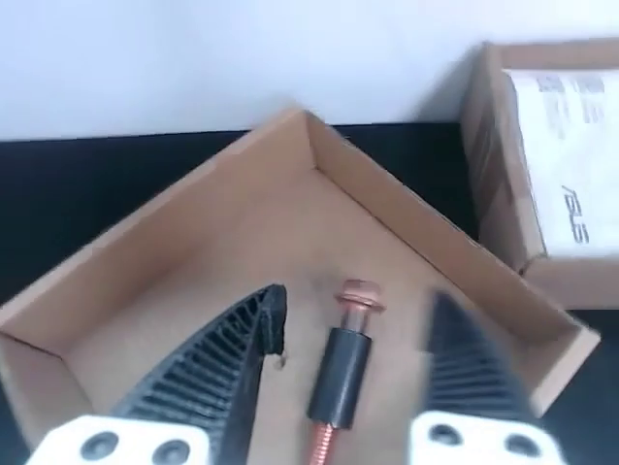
more remote of the spot at pixel (97, 103) and the spot at pixel (571, 107): spot at pixel (97, 103)
the spot at pixel (48, 252) or the spot at pixel (114, 287) farther away: spot at pixel (48, 252)
larger camera distance the spot at pixel (283, 422) or the spot at pixel (268, 207): spot at pixel (268, 207)
